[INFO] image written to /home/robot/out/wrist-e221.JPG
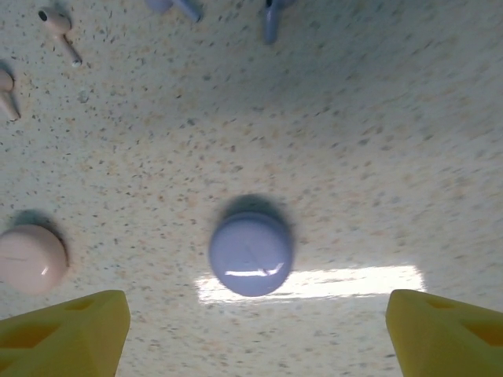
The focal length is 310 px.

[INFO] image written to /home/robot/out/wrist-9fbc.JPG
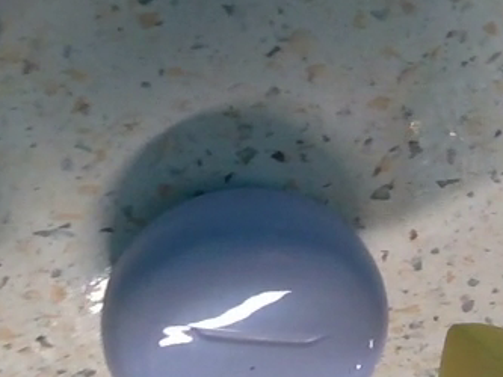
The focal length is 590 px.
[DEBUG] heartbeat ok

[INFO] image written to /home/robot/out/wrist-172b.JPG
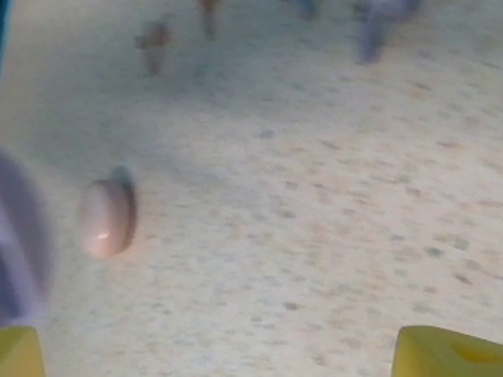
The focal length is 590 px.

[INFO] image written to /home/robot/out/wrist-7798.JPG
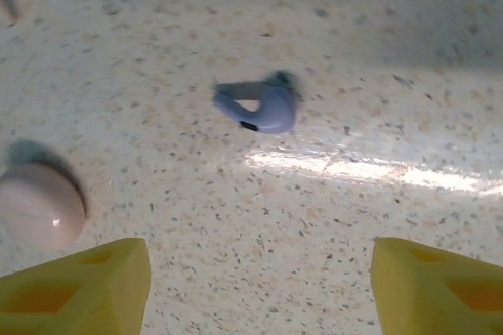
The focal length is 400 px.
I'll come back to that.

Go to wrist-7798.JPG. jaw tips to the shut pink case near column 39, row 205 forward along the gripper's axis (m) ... 0.082
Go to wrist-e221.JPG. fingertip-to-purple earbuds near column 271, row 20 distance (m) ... 0.134
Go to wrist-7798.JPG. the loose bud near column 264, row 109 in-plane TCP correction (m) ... right by 0.002, then up by 0.009
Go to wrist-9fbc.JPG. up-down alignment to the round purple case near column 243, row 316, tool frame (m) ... up by 0.005
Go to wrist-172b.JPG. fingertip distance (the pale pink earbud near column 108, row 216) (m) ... 0.269
